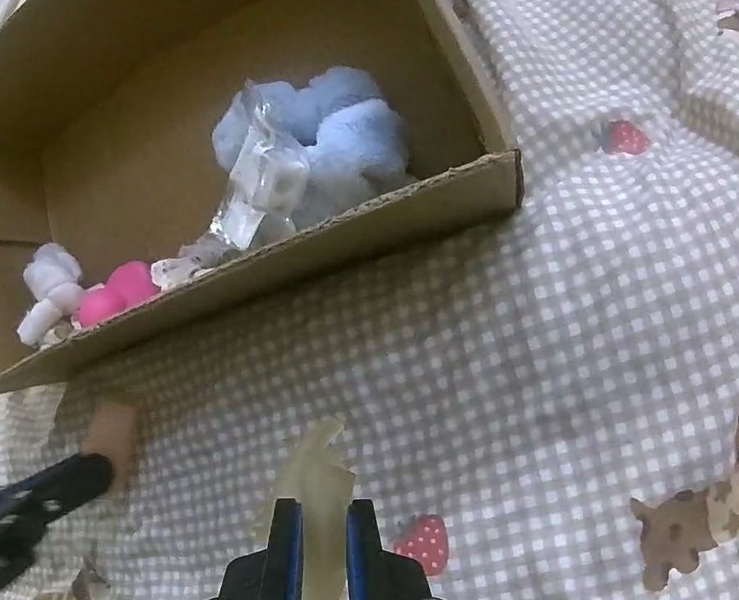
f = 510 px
Say whether the blue plush at (337, 131) is located less than 80 millimeters from the camera that shot this. Write 1 for yes and 0 for no.
0
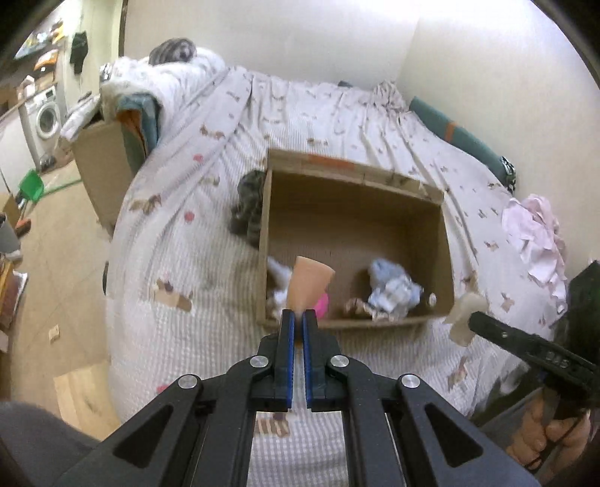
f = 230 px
Say whether the open brown cardboard box at (444, 259) is located less than 200 millimeters from the camera that shot this. Write 1 for yes and 0 for no.
0
